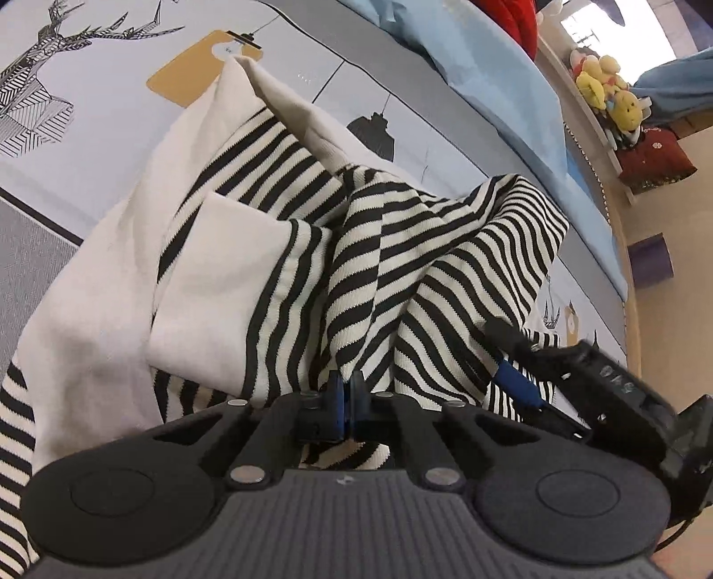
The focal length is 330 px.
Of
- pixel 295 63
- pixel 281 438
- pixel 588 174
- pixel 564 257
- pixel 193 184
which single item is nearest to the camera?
pixel 281 438

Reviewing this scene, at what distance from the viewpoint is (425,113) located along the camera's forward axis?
343 millimetres

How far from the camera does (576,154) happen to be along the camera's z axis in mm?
857

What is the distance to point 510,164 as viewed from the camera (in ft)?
1.48

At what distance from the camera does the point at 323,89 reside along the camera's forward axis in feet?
0.84

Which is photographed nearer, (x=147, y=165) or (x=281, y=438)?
(x=281, y=438)

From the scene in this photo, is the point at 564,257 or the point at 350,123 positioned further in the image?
the point at 564,257

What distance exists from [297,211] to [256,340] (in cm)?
7.8

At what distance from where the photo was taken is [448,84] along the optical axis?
410 millimetres

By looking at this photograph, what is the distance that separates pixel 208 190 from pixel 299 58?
0.19 m

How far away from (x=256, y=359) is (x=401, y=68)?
394mm

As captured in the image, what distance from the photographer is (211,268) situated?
0.508 ft

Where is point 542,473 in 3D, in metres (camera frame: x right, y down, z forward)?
(0.041, 0.036, 0.054)

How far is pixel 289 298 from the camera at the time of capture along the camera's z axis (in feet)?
0.57

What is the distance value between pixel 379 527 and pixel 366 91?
1.149 ft

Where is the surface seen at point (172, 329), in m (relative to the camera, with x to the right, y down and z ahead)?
(-0.082, 0.014, 0.140)

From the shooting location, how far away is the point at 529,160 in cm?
48.1

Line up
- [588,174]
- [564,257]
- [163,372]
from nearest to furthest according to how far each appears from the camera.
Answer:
[163,372] → [564,257] → [588,174]

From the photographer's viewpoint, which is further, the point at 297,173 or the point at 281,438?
the point at 297,173

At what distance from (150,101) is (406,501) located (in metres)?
0.25

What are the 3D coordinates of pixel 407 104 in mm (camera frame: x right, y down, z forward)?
(66, -221, 326)

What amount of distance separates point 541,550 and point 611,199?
1508mm

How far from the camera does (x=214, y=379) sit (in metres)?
0.14
